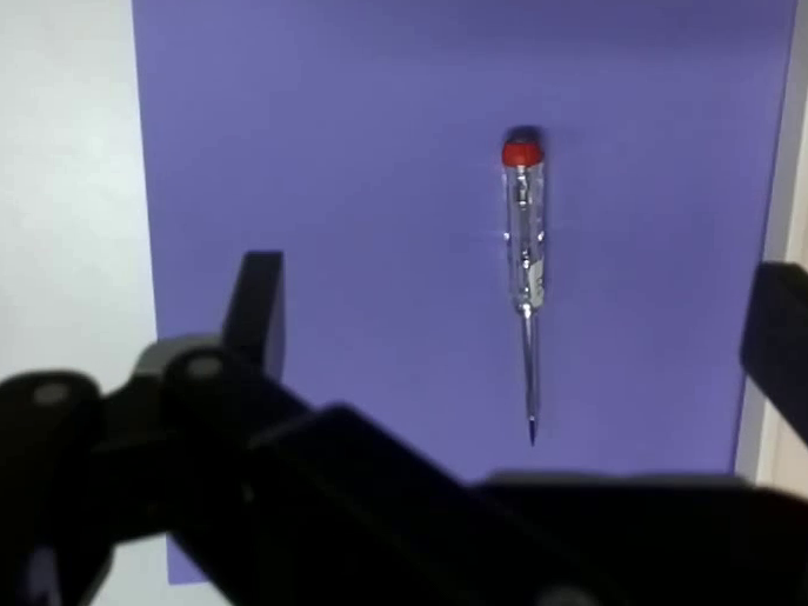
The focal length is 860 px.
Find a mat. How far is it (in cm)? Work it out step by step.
Pixel: (331, 34)
Endpoints: (144, 151), (775, 151)
Size in pixels = 775 - 144 = 631 px
Physical size ≈ 25.7 cm
Depth = focal length * physical size / size in pixels = 860 * 25.7 / 631 = 35.0 cm
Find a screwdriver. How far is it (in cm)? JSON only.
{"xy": [526, 232], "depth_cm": 35.1}
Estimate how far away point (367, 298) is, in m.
0.372
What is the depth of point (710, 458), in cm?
38.5
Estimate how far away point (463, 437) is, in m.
0.388
